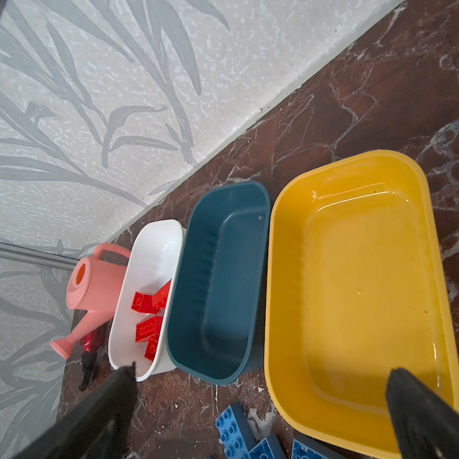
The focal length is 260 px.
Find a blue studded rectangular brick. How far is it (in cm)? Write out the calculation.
Pixel: (235, 434)
Edges: (219, 439), (249, 427)
Size in the image = √((249 - 219)² + (439 - 427)²) = 32 px
Actual size ≈ 4.0 cm
Distance = focal length · actual size / size in the image = 260 · 4.0 / 32 = 32.5 cm
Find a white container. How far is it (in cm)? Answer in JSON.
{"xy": [158, 243], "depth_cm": 53.9}
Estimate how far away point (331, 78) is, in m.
0.408
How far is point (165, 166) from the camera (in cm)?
61.2
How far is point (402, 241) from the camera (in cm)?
27.6
